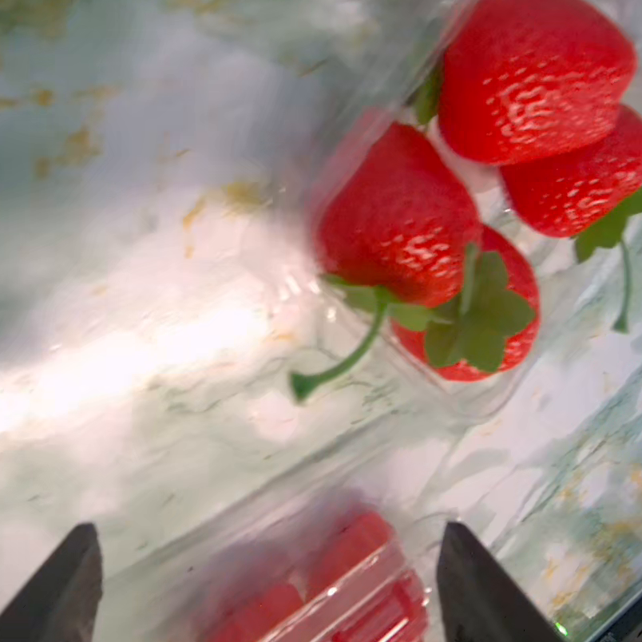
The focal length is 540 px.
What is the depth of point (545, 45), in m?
0.120
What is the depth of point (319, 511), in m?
0.183
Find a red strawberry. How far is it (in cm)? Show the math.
Pixel: (540, 63)
Opposite edges: (448, 47), (615, 113)
Size in the image = √((615 - 448)² + (113 - 47)²) = 180 px
Physical size ≈ 4.2 cm
Distance from the camera = focal length · physical size / size in the image = 540 · 4.2 / 180 = 12.6 cm
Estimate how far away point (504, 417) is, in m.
0.224
